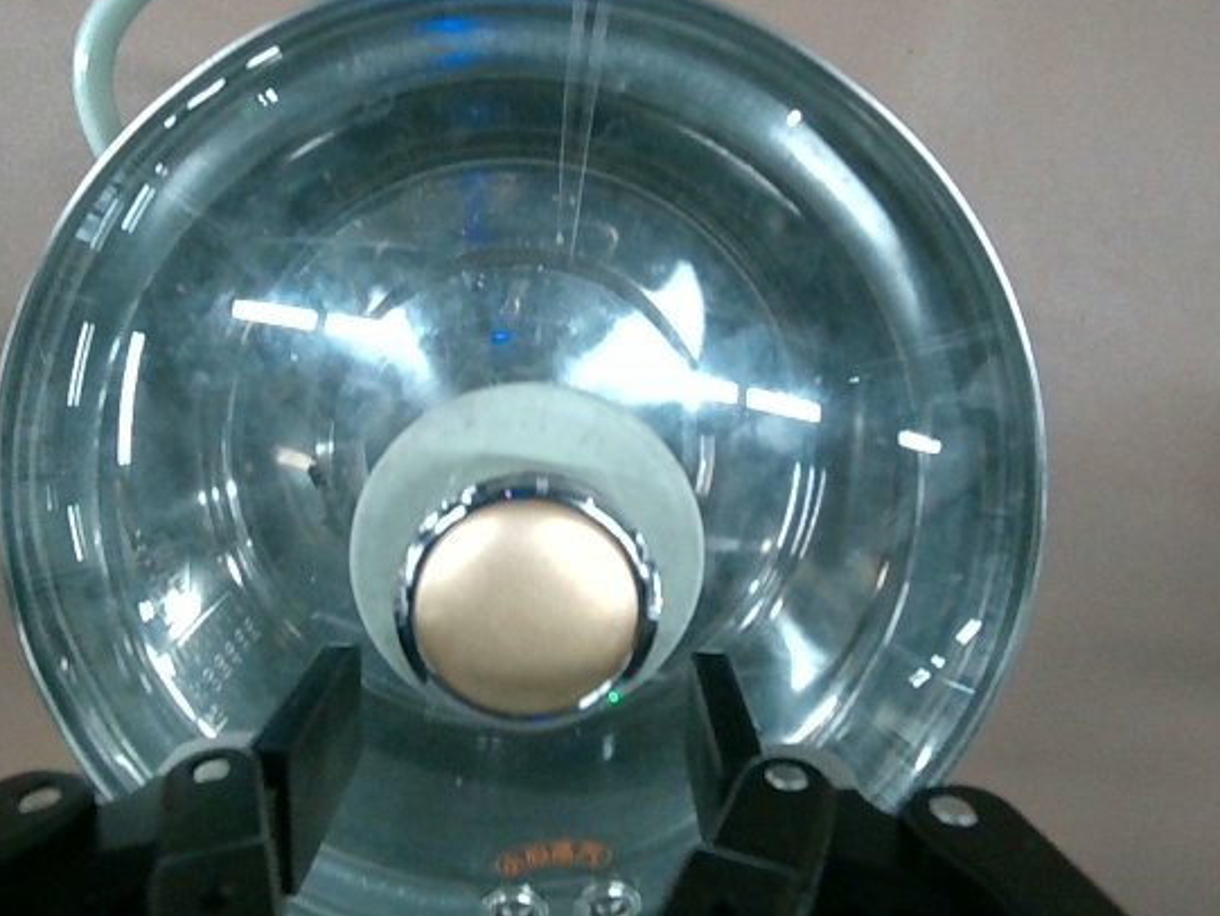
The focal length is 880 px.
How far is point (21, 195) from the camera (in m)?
0.317
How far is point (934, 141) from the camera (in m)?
0.337
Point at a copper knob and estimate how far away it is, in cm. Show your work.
Position in the image: (528, 608)
Edges: (431, 544), (620, 671)
Size in the image = √((620 - 431)² + (671 - 544)²) = 228 px
Actual size ≈ 3.8 cm
Distance from the camera = focal length · actual size / size in the image = 880 · 3.8 / 228 = 14.7 cm
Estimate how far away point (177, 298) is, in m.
0.212
